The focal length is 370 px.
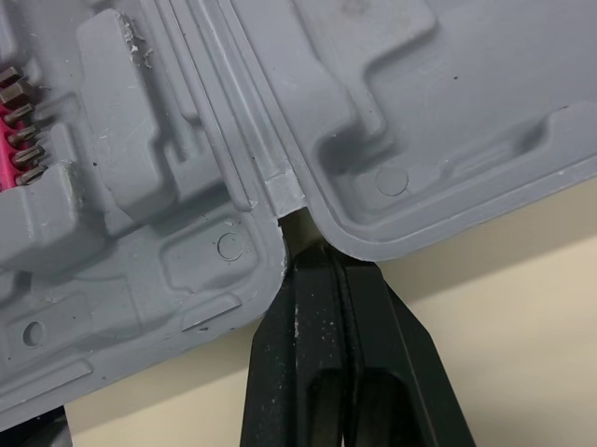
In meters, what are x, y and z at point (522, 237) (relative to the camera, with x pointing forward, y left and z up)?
(0.086, -0.053, -0.003)

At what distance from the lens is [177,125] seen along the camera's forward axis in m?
0.10

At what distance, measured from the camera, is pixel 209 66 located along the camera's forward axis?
0.314 feet

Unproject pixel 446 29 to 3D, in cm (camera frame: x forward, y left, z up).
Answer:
(9.5, -3.9, 5.2)

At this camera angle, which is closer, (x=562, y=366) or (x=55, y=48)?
(x=562, y=366)

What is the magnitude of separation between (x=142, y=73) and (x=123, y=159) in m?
0.03

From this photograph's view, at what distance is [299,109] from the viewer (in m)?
0.09

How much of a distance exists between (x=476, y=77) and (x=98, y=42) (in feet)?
0.35

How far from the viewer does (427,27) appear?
0.315 ft

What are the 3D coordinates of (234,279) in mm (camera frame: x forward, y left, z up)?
(93, 17, -14)

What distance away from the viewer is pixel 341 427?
6.2 cm

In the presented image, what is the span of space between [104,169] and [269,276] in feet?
0.19

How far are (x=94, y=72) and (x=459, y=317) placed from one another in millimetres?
119

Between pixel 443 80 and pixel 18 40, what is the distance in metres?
0.14

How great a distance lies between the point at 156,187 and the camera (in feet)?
0.32

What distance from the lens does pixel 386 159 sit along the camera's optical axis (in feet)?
0.31

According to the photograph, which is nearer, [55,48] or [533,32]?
[533,32]

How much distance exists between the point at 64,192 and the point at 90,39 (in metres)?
0.05

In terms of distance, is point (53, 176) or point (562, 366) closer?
point (562, 366)

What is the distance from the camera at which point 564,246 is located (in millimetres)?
84

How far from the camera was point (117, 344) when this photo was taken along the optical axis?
0.09m
